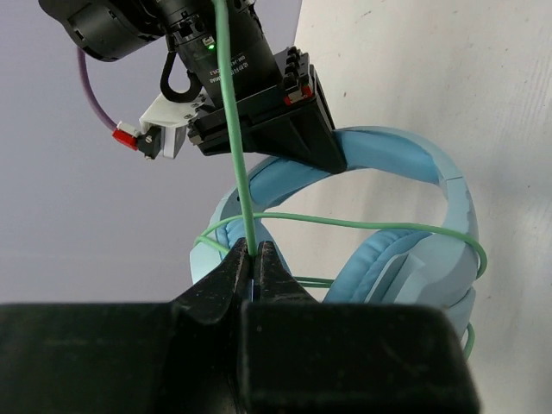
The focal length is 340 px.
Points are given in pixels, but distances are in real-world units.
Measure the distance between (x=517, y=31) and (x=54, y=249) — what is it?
70.7cm

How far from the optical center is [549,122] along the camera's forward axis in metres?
0.255

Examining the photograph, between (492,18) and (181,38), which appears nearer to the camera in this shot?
(181,38)

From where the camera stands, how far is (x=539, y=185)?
0.845 ft

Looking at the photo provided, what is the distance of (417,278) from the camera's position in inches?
6.28

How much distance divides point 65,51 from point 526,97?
62.3 cm

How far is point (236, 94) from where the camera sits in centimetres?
23.7

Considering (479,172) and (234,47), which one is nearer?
(234,47)

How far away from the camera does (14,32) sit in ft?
1.669

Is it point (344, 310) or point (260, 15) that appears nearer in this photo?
point (344, 310)

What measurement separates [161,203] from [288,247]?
25.9 cm

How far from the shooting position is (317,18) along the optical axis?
59.6 centimetres

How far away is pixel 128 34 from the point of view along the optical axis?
0.737ft

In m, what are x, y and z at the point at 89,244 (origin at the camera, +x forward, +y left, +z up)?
(0.619, 0.332, -0.063)

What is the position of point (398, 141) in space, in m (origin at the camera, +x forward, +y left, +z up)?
(0.243, -0.092, 0.049)

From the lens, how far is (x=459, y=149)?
323 millimetres

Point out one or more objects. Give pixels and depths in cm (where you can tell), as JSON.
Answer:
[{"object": "pale green cable", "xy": [231, 129]}, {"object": "ear cups", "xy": [388, 259], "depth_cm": 16.9}]
